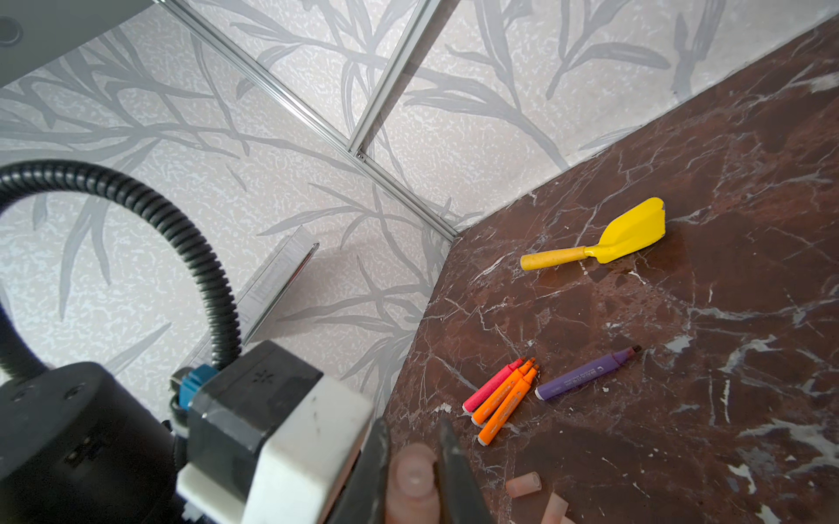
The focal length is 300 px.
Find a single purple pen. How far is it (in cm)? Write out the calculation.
Pixel: (586, 371)
Endpoints: (537, 396), (640, 348)
Size in pixels = sqrt((640 - 537)^2 + (396 - 348)^2) = 114 px
Real size ≈ 12.0 cm
Depth = focal length * real size / size in pixels = 300 * 12.0 / 114 = 31.6 cm
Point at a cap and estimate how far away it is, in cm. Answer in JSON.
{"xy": [414, 480], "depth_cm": 6.8}
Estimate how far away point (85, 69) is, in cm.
61.7
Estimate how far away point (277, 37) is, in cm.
68.9
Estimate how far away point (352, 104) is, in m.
0.744
